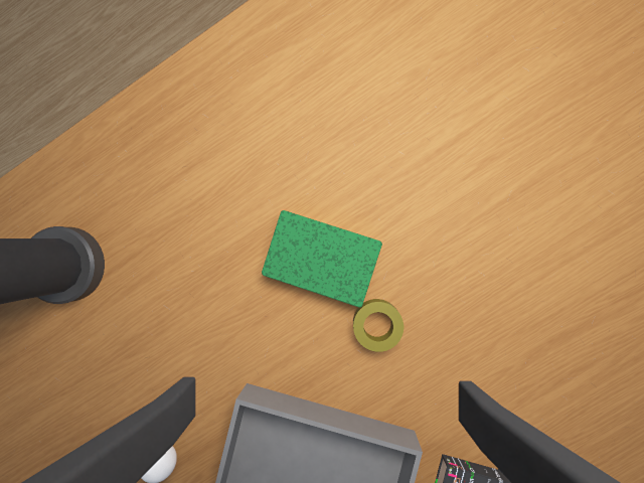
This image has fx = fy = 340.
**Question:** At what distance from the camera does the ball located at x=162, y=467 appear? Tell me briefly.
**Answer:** Around 37.2 cm.

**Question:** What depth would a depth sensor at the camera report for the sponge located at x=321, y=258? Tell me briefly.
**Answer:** 36.7 cm.

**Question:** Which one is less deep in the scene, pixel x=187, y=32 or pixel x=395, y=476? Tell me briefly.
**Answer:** I'd say pixel x=395, y=476.

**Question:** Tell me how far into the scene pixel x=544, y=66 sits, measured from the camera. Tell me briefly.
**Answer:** Roughly 37.6 cm from the viewpoint.

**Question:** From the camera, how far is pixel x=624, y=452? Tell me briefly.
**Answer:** About 37.4 cm.

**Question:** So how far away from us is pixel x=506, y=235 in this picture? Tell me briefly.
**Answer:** About 38.0 cm from the camera.

